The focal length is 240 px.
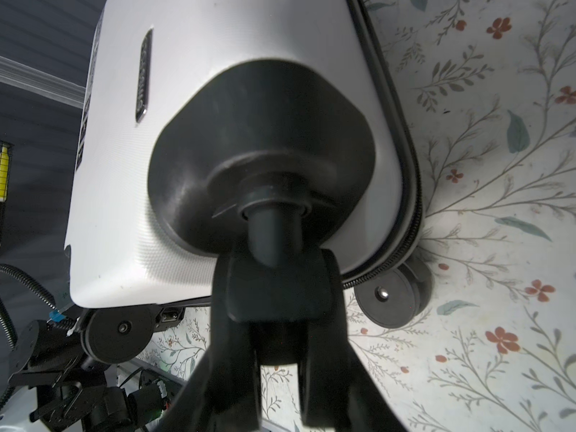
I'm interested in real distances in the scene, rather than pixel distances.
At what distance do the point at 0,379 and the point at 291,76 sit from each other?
916 millimetres

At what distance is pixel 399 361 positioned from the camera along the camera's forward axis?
0.819 ft

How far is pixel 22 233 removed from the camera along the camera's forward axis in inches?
23.84

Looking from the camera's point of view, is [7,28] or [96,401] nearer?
[96,401]

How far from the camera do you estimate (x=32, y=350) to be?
0.29 metres

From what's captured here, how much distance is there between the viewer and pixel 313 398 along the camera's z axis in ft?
0.21

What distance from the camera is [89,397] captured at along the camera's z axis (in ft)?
1.19

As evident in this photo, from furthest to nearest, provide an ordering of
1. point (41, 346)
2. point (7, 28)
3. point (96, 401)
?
point (7, 28), point (96, 401), point (41, 346)

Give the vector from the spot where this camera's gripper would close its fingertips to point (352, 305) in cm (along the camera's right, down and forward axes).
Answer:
(7.7, 4.7, 18.8)

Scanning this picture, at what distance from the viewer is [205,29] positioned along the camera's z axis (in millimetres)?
74

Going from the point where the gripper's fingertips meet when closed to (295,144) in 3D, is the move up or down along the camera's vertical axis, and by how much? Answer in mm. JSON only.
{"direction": "up", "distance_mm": 65}

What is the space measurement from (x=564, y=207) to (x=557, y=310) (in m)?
0.07

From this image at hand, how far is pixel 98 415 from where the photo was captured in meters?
0.41

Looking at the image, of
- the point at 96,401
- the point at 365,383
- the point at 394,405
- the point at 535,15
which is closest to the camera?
the point at 365,383

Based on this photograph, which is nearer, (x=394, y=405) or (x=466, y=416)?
(x=466, y=416)

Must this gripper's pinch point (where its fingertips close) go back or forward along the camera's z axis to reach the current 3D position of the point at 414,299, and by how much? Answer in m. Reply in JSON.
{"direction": "forward", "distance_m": 0.109}

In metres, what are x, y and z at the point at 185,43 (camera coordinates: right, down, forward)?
(-0.036, -0.056, 0.082)

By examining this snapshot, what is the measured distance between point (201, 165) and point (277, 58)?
0.03 metres

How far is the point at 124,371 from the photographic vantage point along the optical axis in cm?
68.1

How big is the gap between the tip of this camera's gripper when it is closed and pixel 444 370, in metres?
0.21

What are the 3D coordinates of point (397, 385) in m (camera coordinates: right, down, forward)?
(0.110, 0.159, 0.250)

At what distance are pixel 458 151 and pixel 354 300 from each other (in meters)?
0.18

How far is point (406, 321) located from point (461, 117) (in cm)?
18.2

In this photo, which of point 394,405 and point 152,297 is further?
point 394,405

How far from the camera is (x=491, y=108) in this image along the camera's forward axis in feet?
0.71

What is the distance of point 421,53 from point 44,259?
0.92m

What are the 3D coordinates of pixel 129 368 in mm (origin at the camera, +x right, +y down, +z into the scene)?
(-437, 392, 661)
